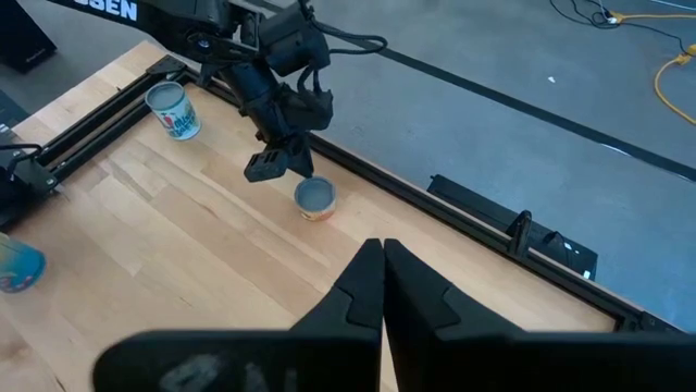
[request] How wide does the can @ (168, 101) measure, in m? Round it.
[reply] 0.06 m.
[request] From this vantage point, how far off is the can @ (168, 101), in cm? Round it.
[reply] 60 cm.
